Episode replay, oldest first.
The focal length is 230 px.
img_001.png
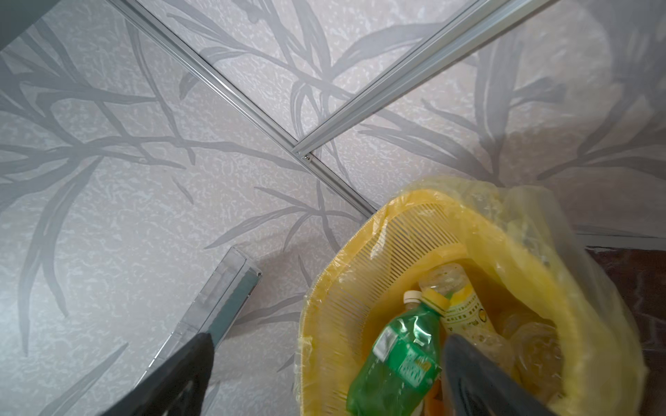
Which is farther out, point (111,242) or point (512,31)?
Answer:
point (111,242)
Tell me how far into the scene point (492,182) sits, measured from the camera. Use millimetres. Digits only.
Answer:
408
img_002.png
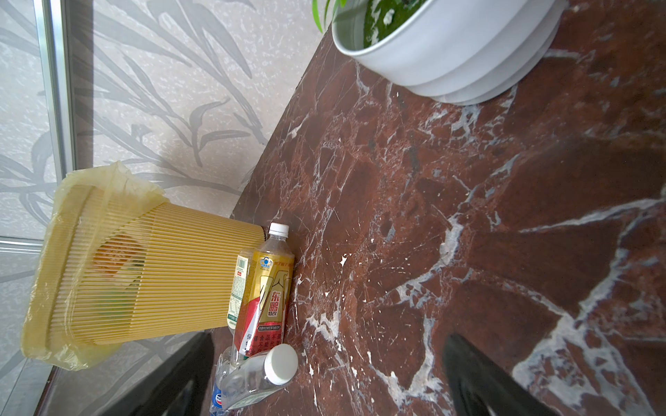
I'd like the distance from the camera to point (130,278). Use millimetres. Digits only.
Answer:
349
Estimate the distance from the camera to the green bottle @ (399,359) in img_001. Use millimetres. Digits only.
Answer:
238
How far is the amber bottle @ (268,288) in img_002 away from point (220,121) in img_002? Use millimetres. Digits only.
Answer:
418
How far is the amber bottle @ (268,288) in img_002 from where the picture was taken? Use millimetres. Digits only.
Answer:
342
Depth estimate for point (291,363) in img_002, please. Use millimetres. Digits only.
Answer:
299
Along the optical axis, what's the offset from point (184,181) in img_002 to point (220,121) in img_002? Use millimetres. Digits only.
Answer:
-106
